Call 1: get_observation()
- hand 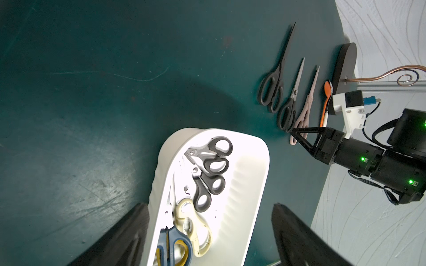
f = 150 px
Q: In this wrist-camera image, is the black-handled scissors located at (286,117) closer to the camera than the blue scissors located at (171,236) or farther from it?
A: farther
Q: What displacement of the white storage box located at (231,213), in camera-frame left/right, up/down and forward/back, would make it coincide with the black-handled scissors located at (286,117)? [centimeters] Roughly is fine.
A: right 14, up 16, forward 8
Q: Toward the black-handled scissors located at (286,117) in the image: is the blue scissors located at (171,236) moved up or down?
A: up
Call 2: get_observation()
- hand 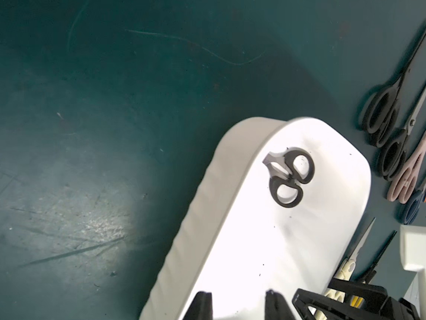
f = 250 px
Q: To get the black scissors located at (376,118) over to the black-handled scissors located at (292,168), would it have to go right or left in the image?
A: left
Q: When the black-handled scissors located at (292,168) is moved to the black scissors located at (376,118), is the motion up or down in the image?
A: up
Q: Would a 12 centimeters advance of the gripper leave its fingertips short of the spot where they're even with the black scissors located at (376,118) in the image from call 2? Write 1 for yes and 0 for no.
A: 1
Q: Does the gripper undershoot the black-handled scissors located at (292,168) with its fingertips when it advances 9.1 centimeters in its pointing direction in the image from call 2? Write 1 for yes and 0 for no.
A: 1
